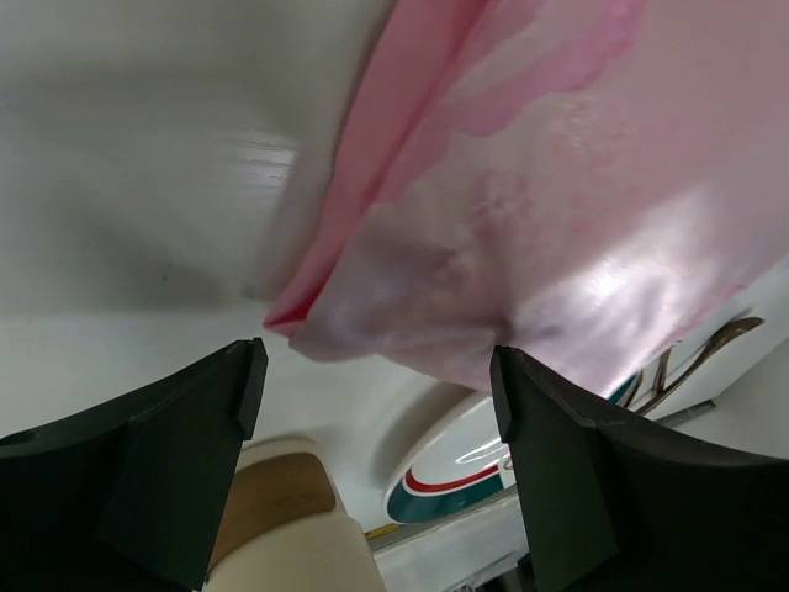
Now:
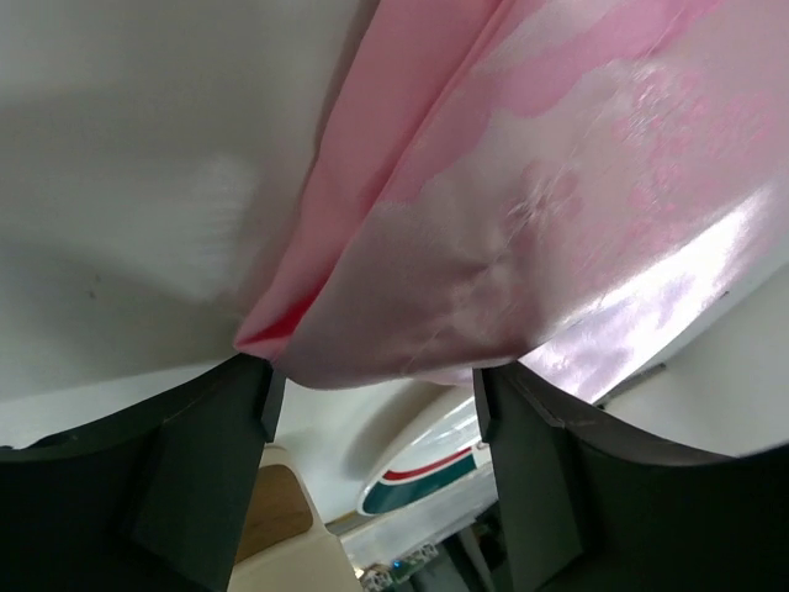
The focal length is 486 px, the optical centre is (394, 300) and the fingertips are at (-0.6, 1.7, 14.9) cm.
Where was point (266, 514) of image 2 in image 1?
[295, 492]
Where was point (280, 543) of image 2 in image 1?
[305, 517]
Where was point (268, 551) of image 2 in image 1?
[293, 523]
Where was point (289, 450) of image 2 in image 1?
[318, 443]
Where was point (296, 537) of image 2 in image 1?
[320, 513]
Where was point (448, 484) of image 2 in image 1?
[476, 503]
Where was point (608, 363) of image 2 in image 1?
[602, 365]
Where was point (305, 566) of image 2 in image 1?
[325, 542]
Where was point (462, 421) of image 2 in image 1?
[490, 440]
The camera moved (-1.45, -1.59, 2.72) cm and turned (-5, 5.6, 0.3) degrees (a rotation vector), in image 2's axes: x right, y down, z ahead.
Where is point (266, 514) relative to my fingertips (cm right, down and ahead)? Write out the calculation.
Same point in image 1: (295, 492)
Lens distortion: small
With the camera's turn undone = (295, 492) rotated by (5, -5.6, -0.3) degrees = (249, 449)
Parallax in y = 449 - 514 = -65 px
Pixels from centre = 449 - 300 = 149 px
Depth = (focal length * move down - pixels from centre * move ahead) / parallax = (486 * (-1.59) - 149 * 2.72) / (-65) = (-772.74 - 405.28) / (-65) = -1178.02 / (-65) = 18.1 cm
Right of the camera = (x - centre x) * depth / focal length = (266 - 394) * 18.1 / 486 = -4.8 cm
Down from the camera = (y - centre y) * depth / focal length = (514 - 300) * 18.1 / 486 = 8.0 cm
From the fingertips = (right, down, depth) - fingertips = (-4.8, 8.0, 18.1) - (-0.6, 1.7, 14.9) = (-4.2, 6.3, 3.2) cm
Between the fingers? no
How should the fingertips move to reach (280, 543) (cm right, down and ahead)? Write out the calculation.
Same point in image 1: (305, 517)
Lens distortion: small
With the camera's turn undone = (305, 517) rotated by (5, -5.6, -0.3) degrees = (260, 473)
Parallax in y = 473 - 543 = -70 px
Pixels from centre = 473 - 300 = 173 px
Depth = (focal length * move down - pixels from centre * move ahead) / parallax = (486 * (-1.59) - 173 * 2.72) / (-70) = (-772.74 - 470.56) / (-70) = -1243.3 / (-70) = 17.8 cm
Right of the camera = (x - centre x) * depth / focal length = (280 - 394) * 17.8 / 486 = -4.2 cm
Down from the camera = (y - centre y) * depth / focal length = (543 - 300) * 17.8 / 486 = 8.9 cm
From the fingertips = (right, down, depth) - fingertips = (-4.2, 8.9, 17.8) - (-0.6, 1.7, 14.9) = (-3.6, 7.2, 2.9) cm
Between the fingers? no
